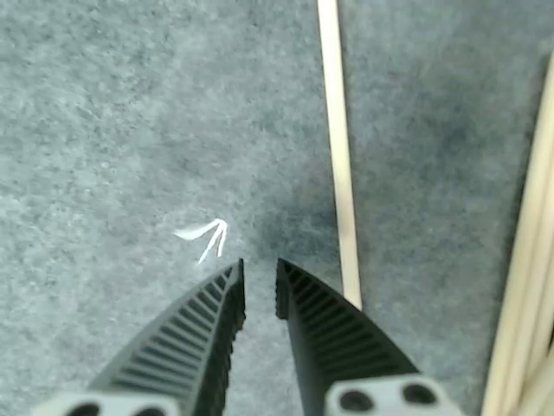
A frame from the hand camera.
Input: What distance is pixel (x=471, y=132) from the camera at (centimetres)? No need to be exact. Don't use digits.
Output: Thirteen centimetres.
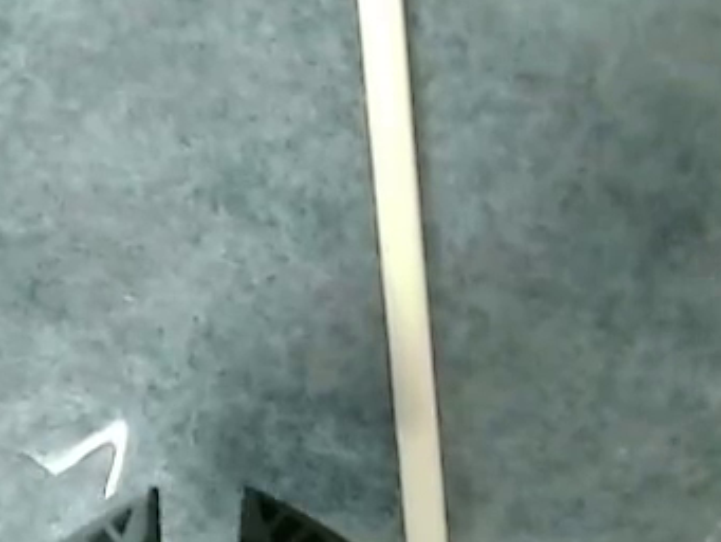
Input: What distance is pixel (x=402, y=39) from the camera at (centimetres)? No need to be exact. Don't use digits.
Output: Thirteen centimetres.
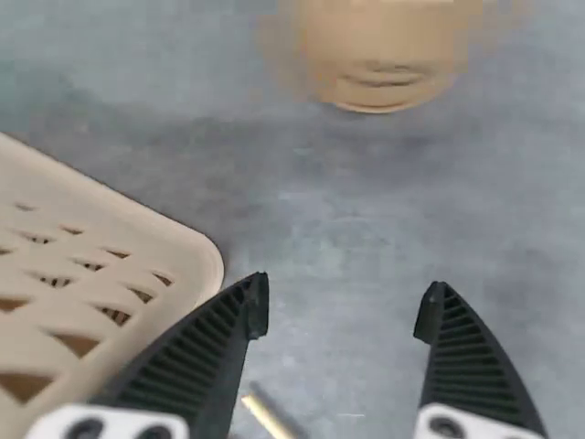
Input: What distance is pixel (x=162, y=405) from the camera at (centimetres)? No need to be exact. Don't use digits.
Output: Eight centimetres.
